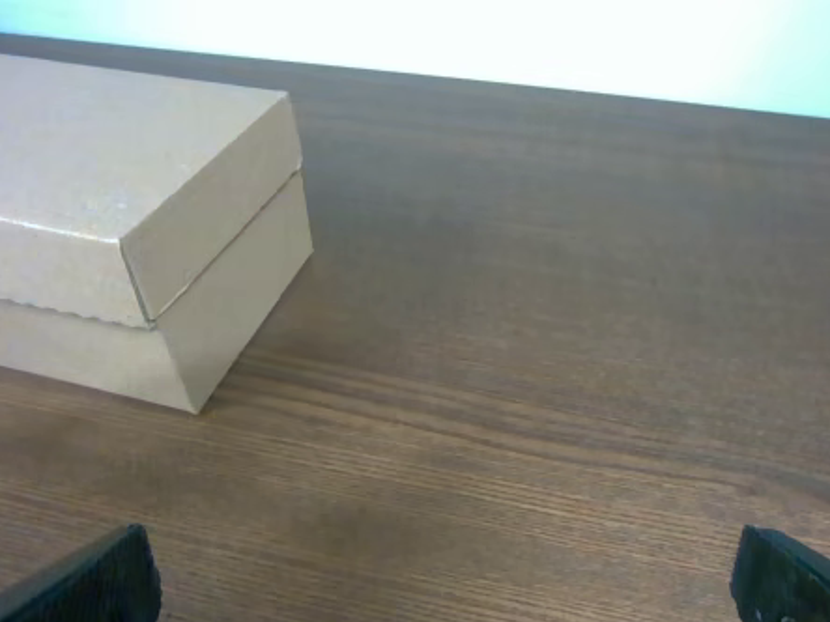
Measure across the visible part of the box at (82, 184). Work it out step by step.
Physical span ~ 15.9 cm
Edge pixels: (56, 379), (98, 69)
Apparent span = sqrt((98 - 56)**2 + (379 - 69)**2) = 313 px
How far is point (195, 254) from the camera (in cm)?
25.7
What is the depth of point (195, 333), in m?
0.271
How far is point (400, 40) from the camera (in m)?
0.568
